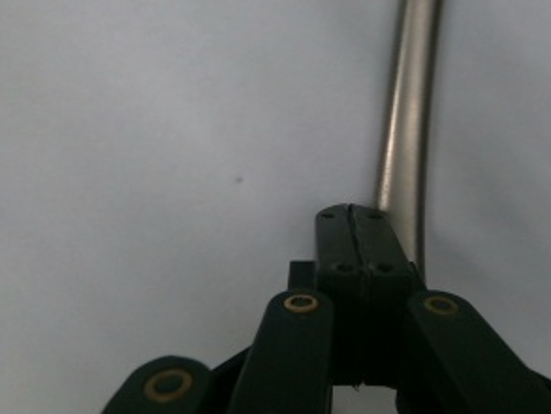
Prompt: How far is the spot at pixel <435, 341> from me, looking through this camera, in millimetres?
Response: 60 millimetres

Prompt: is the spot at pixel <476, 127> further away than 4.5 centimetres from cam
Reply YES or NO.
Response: YES

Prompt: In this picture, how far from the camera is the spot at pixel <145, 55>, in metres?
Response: 0.105 metres

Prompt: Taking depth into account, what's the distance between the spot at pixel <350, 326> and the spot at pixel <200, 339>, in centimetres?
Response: 5.1 centimetres

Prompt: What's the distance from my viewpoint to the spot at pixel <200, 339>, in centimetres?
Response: 11.1 centimetres

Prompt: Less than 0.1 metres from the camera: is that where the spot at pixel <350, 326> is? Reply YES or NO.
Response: YES

